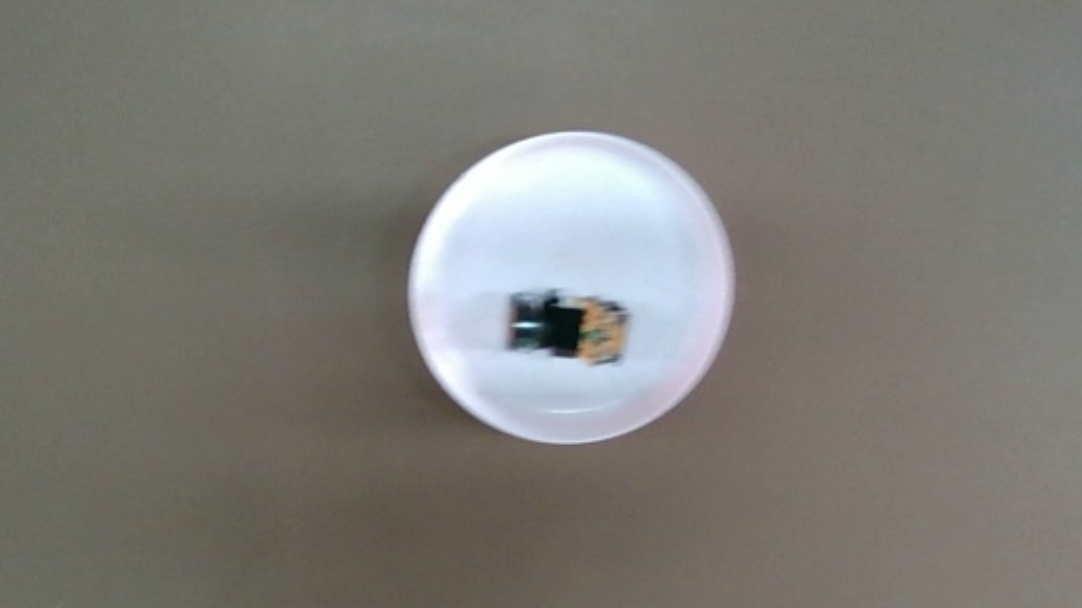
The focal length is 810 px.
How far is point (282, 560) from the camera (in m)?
0.531
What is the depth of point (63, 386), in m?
0.476
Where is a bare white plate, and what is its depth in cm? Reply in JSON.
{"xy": [590, 214], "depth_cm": 46.9}
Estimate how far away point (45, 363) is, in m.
0.470
